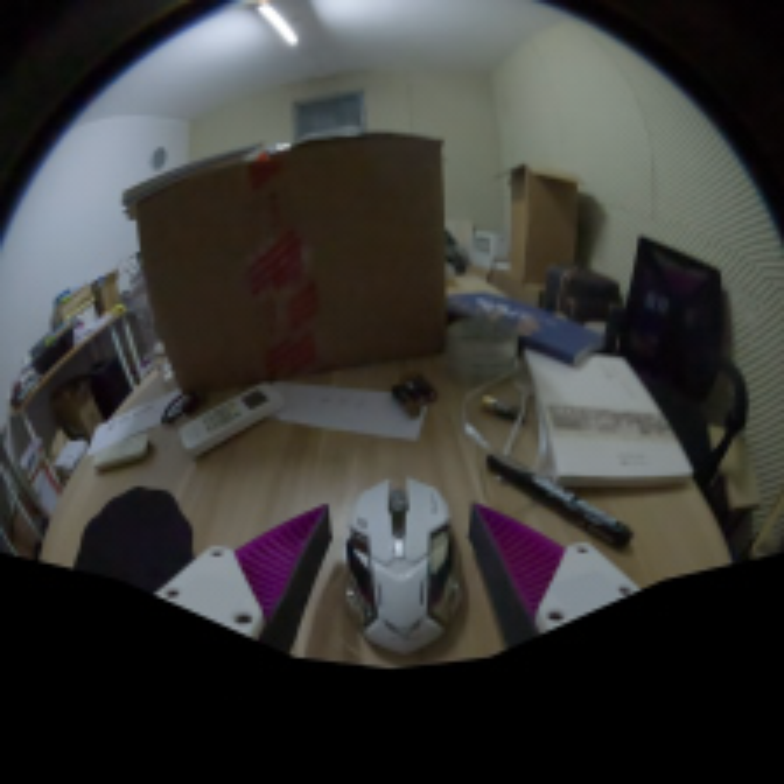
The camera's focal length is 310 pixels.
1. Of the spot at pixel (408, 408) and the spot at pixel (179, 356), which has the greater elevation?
the spot at pixel (179, 356)
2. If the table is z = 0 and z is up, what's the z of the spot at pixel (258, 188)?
26.4 centimetres
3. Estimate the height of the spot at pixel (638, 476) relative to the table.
1.6 centimetres
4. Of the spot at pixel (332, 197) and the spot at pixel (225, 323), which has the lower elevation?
the spot at pixel (225, 323)
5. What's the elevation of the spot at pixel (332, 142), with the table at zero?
30.9 centimetres
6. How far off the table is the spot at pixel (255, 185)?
26.9 centimetres
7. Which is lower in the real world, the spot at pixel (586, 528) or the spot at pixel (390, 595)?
the spot at pixel (586, 528)
